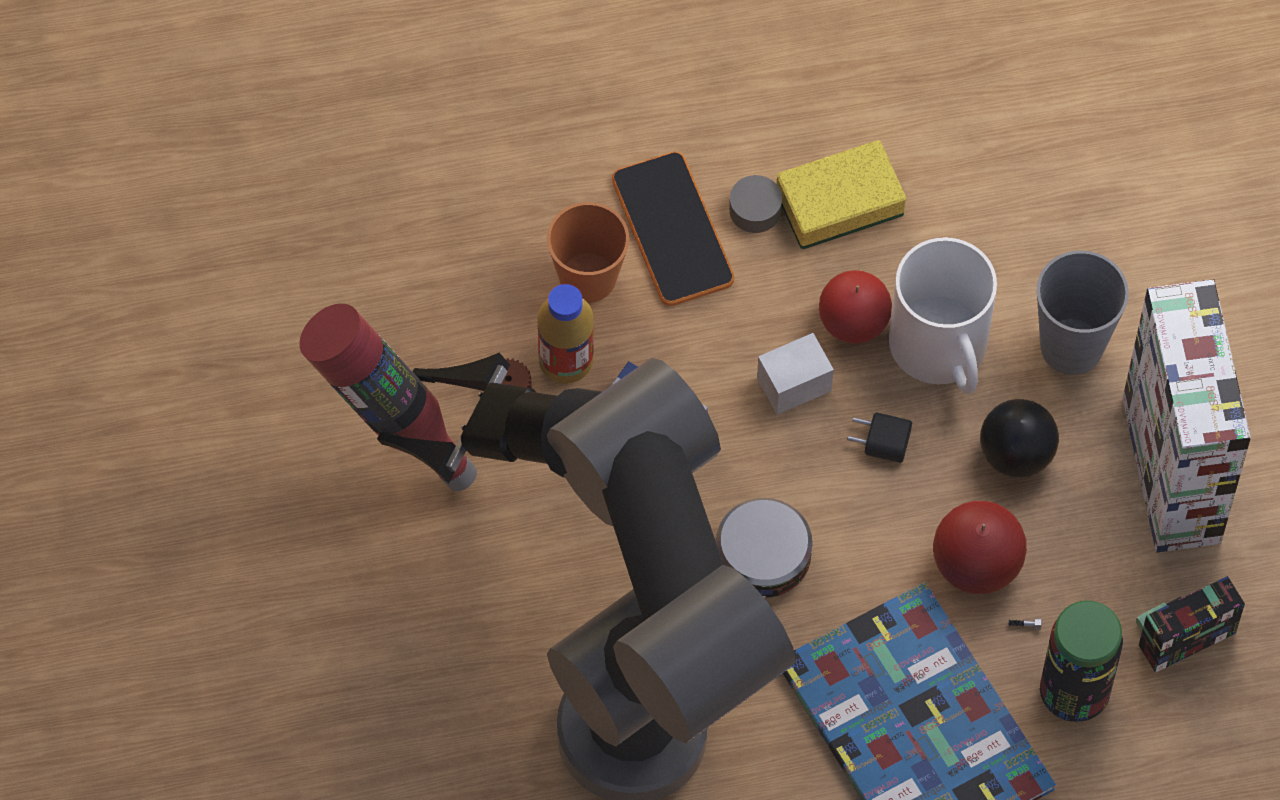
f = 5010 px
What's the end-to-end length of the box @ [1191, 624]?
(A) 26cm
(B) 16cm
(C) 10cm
(C)

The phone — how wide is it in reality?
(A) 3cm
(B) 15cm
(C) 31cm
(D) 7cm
(D)

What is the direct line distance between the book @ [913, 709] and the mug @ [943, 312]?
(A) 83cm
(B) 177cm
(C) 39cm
(C)

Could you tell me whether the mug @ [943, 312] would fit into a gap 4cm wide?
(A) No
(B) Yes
(A)

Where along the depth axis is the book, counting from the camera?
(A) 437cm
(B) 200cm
(A)

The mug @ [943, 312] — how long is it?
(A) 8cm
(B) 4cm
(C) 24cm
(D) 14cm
(D)

